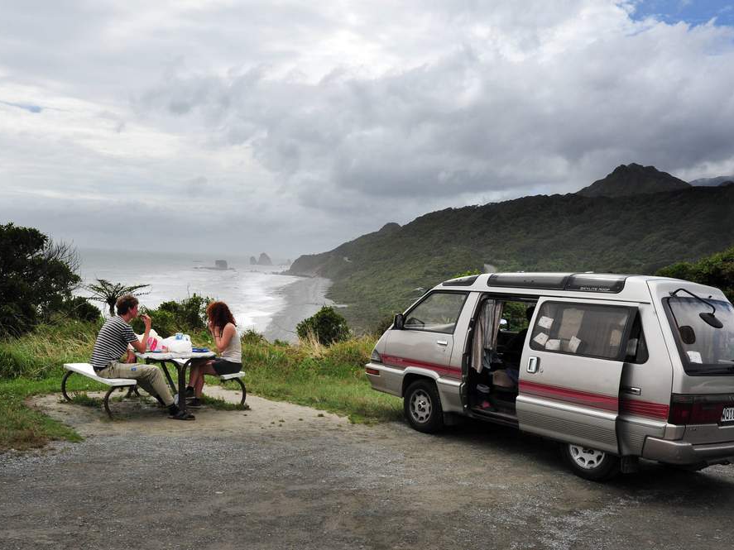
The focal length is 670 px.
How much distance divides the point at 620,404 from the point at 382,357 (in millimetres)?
3642

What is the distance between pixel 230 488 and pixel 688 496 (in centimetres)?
436

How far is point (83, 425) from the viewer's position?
830 cm

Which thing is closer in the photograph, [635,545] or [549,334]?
[635,545]

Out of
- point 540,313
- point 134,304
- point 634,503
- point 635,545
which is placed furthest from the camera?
point 134,304

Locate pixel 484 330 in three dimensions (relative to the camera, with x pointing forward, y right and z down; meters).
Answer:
(8.25, 1.45, 0.69)

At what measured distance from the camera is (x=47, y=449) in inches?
276

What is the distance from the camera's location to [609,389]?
635 centimetres

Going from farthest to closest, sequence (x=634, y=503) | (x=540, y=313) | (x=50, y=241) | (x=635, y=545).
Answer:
1. (x=50, y=241)
2. (x=540, y=313)
3. (x=634, y=503)
4. (x=635, y=545)

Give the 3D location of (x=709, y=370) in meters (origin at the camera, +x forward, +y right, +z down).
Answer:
(6.07, 3.11, 0.87)

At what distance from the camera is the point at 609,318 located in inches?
261

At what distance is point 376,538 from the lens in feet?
16.5

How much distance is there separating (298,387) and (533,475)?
6.15m

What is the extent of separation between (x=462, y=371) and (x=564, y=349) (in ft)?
4.89

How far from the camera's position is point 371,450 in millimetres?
7761

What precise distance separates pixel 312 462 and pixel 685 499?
3.68 meters

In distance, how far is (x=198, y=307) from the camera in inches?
861

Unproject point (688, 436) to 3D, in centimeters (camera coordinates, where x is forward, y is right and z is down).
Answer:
(594, 286, 144)

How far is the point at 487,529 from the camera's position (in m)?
5.29

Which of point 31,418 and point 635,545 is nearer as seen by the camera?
point 635,545

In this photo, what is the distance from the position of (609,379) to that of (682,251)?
73.7m

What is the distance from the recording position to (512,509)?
5783mm
